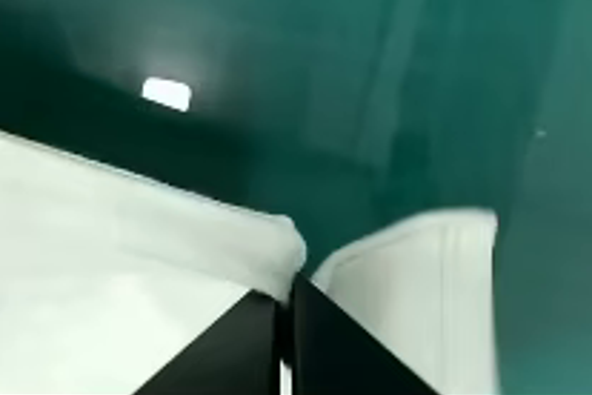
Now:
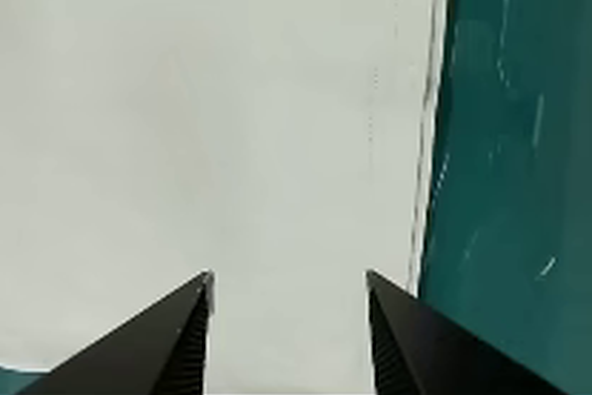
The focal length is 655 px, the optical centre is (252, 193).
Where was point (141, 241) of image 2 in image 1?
out of view
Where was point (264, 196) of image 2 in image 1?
out of view
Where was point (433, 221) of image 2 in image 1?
out of view
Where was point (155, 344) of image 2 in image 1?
on the gripper
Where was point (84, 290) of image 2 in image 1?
out of view
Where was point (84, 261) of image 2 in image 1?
out of view
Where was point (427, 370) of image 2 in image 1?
on the gripper
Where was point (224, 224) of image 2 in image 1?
out of view
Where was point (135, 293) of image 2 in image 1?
out of view
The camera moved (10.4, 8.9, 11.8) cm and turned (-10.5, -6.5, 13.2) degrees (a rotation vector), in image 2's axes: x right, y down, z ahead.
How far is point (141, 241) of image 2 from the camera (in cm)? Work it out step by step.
Same point in image 1: out of view, so can't triangulate
Depth by eye: about 34.0 cm
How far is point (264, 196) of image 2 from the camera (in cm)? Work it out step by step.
Same point in image 1: out of view, so can't triangulate
Depth by eye: about 31.3 cm
